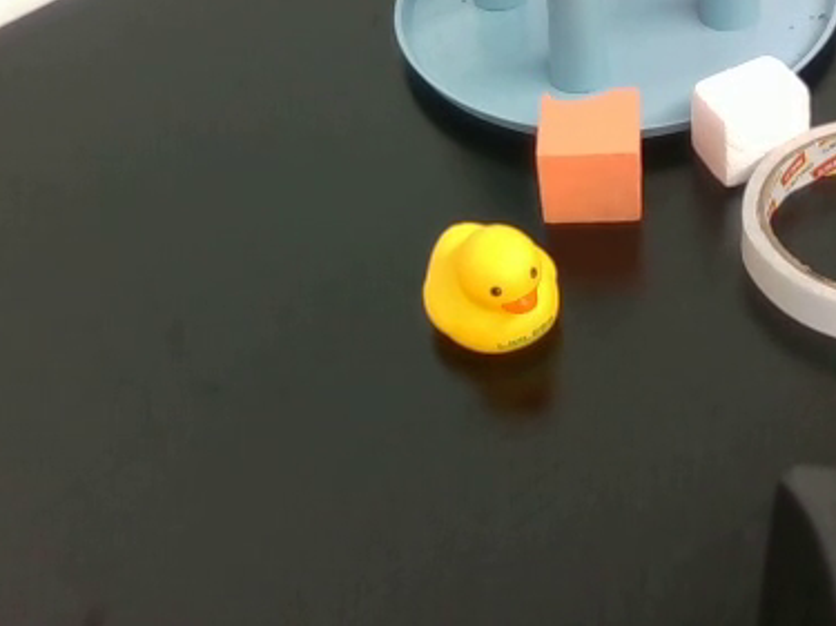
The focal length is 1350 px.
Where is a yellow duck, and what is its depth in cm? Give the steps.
Location: (491, 284)
Endpoints: (424, 288), (556, 288)
Span in pixels = 556 − 424 = 132 px
Real span ≈ 4.9 cm
Depth = focal length × real span ÷ span in pixels = 1350 × 4.9 ÷ 132 = 50.1 cm
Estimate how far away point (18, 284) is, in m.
0.564
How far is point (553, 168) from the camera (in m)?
0.528
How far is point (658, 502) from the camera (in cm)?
44.0
